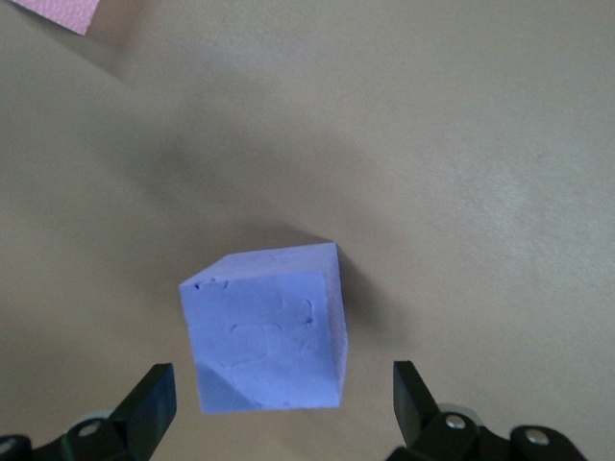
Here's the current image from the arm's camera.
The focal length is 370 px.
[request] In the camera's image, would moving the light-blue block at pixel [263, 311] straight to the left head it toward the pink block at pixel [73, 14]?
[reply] Yes.
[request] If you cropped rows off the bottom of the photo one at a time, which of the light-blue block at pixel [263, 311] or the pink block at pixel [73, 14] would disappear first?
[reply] The light-blue block.
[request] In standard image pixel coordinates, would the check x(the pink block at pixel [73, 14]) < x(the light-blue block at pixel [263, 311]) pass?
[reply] Yes.
